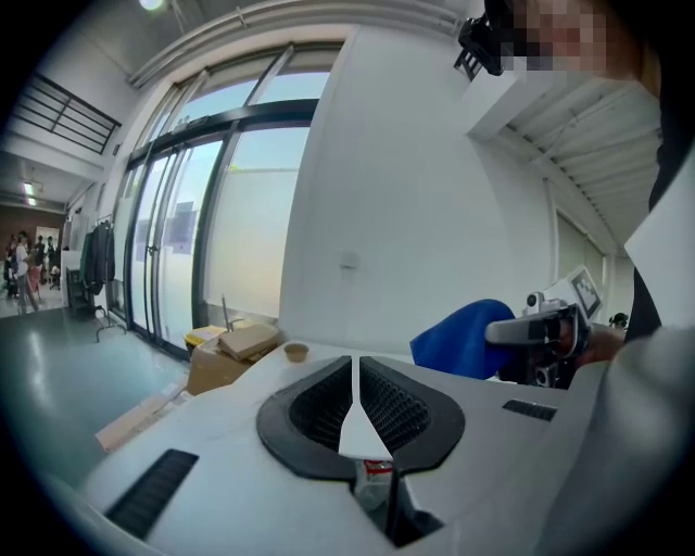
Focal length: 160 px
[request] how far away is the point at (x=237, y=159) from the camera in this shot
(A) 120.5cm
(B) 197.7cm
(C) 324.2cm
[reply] (A) 120.5cm
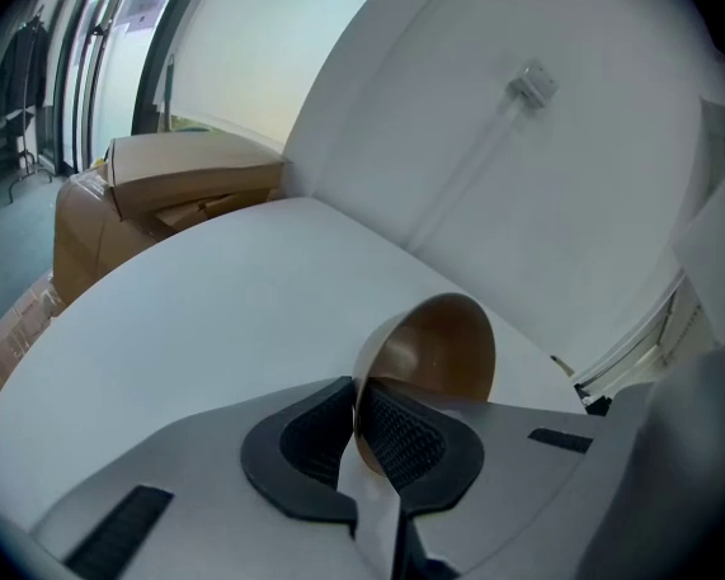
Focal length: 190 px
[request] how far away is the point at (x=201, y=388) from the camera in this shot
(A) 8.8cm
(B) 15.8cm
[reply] (A) 8.8cm
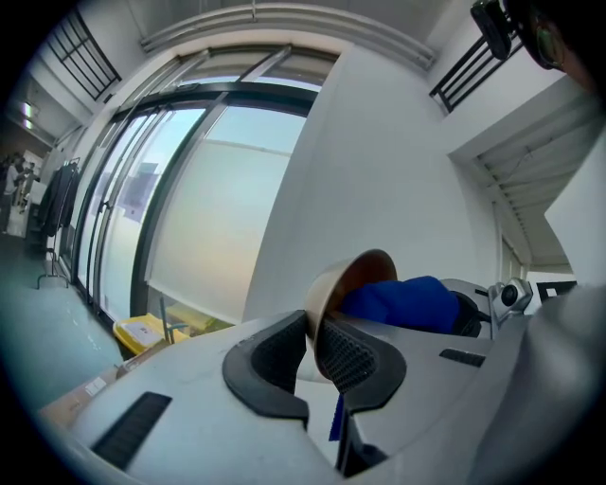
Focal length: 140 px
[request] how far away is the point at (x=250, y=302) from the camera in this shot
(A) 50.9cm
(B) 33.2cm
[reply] (A) 50.9cm
